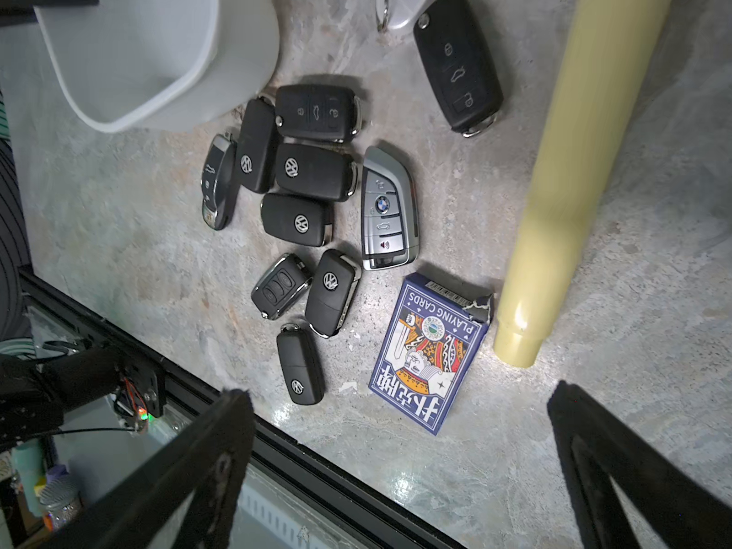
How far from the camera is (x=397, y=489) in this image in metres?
0.25

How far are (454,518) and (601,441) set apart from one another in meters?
0.20

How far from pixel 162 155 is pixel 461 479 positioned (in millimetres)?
390

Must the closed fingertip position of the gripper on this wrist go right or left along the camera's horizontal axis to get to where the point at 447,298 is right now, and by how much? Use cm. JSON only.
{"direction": "right", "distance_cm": 4.2}

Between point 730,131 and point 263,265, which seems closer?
point 730,131

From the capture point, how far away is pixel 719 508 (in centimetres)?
5.5

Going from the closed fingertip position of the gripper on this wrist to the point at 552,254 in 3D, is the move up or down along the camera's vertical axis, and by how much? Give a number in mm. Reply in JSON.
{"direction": "up", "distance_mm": 60}

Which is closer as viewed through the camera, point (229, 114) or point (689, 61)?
point (689, 61)

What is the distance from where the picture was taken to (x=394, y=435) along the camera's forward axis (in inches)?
9.51

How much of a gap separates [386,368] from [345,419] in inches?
3.08

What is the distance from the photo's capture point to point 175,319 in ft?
1.19

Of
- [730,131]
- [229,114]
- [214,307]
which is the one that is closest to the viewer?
[730,131]

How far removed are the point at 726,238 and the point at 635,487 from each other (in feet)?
0.48

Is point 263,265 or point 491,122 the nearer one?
point 491,122

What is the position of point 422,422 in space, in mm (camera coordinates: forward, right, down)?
(209, 40, 94)

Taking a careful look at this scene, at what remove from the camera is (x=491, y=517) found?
0.692 ft

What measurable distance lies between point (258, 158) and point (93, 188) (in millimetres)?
289

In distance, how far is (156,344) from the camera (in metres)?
0.39

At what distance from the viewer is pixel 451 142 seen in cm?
19.2

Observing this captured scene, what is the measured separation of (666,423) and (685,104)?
6.13 inches

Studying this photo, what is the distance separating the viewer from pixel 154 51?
295 millimetres

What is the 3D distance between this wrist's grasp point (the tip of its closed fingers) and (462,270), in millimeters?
130

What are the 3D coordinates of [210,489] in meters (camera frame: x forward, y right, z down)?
(0.078, -0.036, 0.048)

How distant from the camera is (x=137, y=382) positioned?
0.41m

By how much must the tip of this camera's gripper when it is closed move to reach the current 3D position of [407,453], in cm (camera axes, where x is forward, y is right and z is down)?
(14.3, 2.3, 7.9)

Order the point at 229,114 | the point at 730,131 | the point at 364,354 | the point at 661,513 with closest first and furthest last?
1. the point at 661,513
2. the point at 730,131
3. the point at 364,354
4. the point at 229,114

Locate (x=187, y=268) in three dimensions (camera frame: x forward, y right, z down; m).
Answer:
(0.338, -0.182, -0.006)
